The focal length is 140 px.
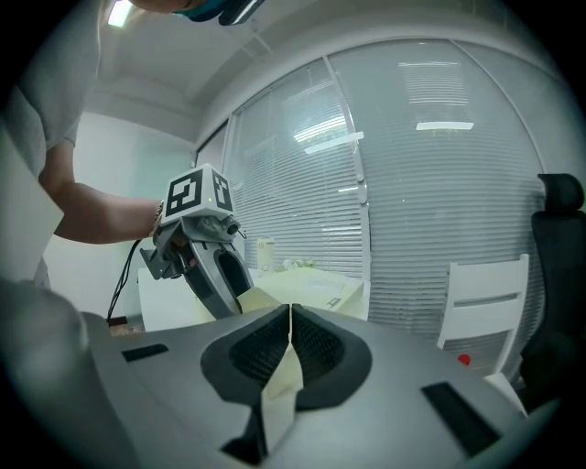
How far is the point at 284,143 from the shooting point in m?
0.77

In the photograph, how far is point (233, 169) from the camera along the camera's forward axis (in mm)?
1044

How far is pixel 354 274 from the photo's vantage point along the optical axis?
1.803ft

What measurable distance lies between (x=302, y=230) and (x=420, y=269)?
543 millimetres

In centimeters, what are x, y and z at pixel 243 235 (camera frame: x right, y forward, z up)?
(-29.6, 79.7, 0.1)

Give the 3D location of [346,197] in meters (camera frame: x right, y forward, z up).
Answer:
(0.237, 0.578, 0.171)

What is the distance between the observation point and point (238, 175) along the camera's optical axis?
3.268 ft

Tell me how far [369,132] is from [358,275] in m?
0.66

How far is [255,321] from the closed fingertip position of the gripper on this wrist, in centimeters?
3.1

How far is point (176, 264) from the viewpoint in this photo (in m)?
0.14

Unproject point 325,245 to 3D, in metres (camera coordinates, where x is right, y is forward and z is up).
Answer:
(0.150, 0.624, -0.042)

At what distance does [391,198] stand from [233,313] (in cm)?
61.8

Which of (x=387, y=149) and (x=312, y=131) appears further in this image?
(x=312, y=131)

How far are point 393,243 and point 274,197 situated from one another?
649mm

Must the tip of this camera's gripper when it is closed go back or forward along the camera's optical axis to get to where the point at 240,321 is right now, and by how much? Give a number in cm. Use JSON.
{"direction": "back", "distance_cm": 3.0}

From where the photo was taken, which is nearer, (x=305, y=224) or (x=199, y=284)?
(x=199, y=284)

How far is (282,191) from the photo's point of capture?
2.510 ft

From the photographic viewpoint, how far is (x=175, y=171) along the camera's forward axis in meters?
1.36

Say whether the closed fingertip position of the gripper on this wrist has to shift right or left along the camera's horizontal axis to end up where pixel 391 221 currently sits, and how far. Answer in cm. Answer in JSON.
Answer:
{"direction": "right", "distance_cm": 39.5}

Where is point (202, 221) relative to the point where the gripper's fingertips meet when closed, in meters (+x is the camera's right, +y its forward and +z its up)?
(-0.099, 0.039, 0.070)

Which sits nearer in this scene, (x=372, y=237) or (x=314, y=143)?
(x=372, y=237)

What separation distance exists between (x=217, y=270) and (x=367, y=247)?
1.754 feet

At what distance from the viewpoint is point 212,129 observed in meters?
1.29

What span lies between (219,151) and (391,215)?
2.10m

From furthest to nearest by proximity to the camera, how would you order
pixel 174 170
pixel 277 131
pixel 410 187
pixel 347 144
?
pixel 174 170
pixel 277 131
pixel 347 144
pixel 410 187

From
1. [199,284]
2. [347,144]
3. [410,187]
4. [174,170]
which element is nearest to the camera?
[199,284]

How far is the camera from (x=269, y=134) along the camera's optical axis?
0.85 m
